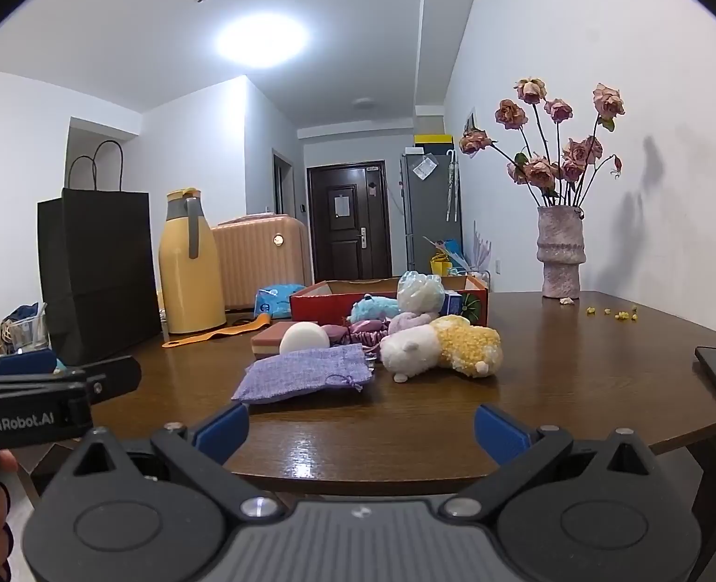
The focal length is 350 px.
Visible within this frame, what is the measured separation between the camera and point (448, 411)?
11.36 inches

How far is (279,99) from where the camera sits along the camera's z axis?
3559mm

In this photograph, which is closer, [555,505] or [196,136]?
[555,505]

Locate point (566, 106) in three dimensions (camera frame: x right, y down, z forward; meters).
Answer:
(0.442, -0.413, 0.571)

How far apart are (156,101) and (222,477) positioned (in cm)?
412.9

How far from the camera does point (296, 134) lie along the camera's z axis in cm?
467.0

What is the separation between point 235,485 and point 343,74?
3.856 meters

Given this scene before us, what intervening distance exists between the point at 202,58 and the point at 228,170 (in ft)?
3.780

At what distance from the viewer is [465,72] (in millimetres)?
2282

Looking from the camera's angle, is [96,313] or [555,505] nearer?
[555,505]

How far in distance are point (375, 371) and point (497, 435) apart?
0.300 m

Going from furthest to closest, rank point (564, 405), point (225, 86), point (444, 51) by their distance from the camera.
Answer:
point (225, 86) → point (444, 51) → point (564, 405)

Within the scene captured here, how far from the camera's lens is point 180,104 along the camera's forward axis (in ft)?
9.607

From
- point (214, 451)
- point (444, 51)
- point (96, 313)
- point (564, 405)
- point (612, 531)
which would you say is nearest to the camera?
point (612, 531)

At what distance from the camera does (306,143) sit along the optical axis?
4970 millimetres

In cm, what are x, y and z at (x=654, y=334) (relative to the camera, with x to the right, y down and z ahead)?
(50.2, 5.8, 42.4)

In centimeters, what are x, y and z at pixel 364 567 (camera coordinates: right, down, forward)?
(0.1, 3.9, 3.8)

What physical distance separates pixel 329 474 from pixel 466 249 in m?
3.096

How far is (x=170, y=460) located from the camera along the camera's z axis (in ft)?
0.213

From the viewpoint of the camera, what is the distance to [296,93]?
348.9 centimetres

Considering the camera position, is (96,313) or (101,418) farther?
(96,313)

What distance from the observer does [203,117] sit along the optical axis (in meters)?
2.921

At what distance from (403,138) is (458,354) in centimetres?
507.8
